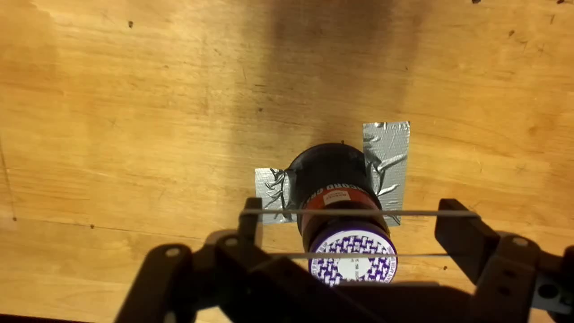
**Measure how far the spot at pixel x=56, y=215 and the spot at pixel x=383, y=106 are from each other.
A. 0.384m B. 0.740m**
A.

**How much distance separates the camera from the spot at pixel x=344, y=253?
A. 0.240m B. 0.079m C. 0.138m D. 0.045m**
A.

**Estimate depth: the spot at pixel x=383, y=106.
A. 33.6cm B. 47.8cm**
A.

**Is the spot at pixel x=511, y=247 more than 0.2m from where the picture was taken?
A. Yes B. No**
B.

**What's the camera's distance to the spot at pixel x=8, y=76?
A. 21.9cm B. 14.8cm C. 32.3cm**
C.

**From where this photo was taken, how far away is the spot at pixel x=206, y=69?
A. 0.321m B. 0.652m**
A.

